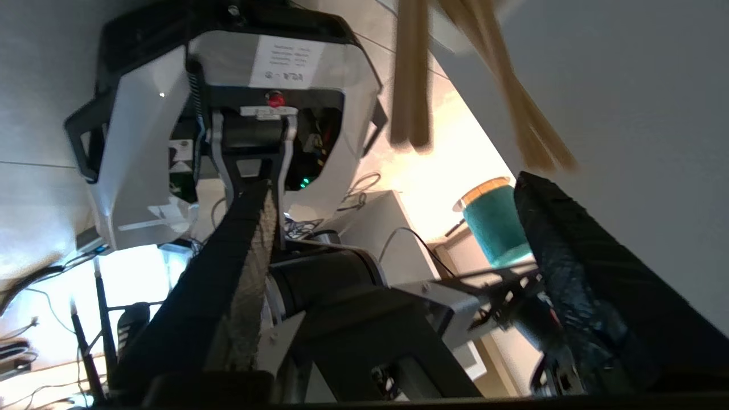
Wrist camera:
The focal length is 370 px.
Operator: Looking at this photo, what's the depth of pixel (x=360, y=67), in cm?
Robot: Close to 63.1 centimetres.
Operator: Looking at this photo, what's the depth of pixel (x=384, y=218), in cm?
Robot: It's 162.8 centimetres away.
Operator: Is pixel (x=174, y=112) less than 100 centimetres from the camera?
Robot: Yep
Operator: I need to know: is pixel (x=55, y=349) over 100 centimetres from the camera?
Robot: Yep
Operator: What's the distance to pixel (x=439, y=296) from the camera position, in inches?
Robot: 20.1 inches or so.
